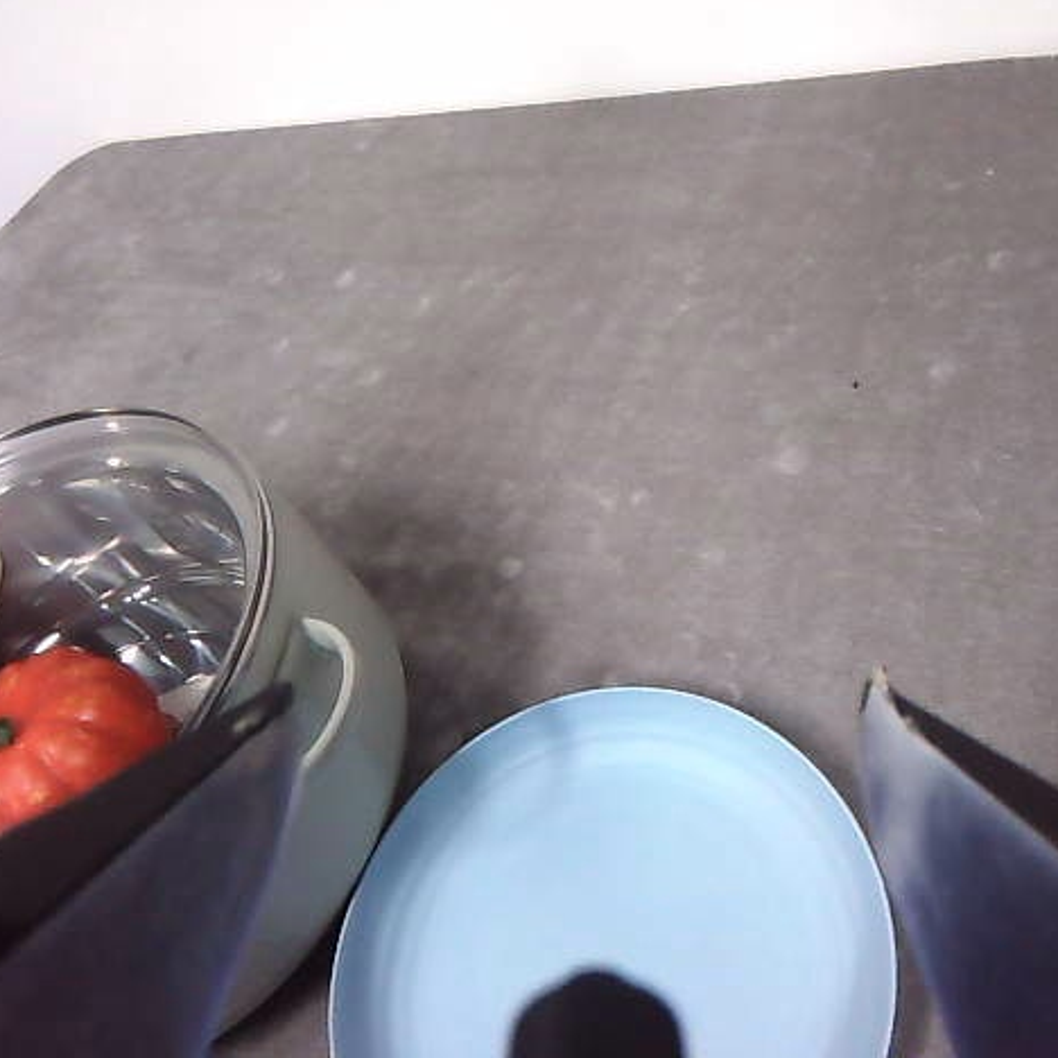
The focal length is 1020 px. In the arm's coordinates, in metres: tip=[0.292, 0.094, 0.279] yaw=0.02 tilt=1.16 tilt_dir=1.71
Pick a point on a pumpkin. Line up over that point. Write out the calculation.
Pumpkin: pixel (55, 735)
Where the gripper would land: below the picture
Error right in the picture: about -0.244 m
Error up in the picture: about 0.131 m
Picture right, in the arm's axes = (cos(yaw), sin(yaw)) = (cos(0.02), sin(0.02)) = (1.000, 0.020)
Picture up, in the arm's axes = (-sin(yaw), cos(yaw)) = (-0.020, 1.000)
Move = error right * picture right + error up * picture up = -0.244 * (1.000, 0.020) + 0.131 * (-0.020, 1.000) = (-0.247, 0.126) m
Goal = tip + move = (0.292, 0.094) + (-0.247, 0.126) = (0.045, 0.220) m
Distance to move = sqrt((-0.247)^2 + 0.126^2) = 0.277 m
Lined up before moving (within 0.02 m)? 0.277 >= 0.02, so no
